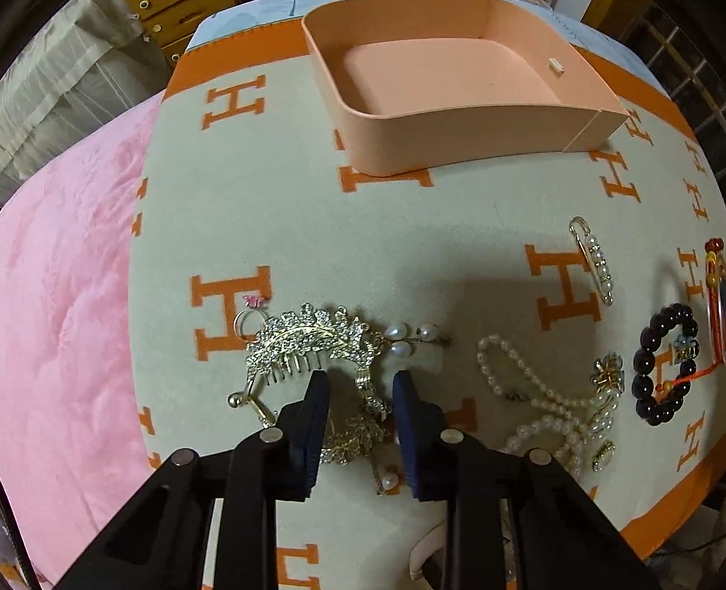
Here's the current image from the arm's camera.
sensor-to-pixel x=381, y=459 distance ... 122 millimetres
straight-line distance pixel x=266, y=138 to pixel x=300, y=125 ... 21 millimetres
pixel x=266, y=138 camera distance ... 150 millimetres
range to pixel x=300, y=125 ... 150 millimetres
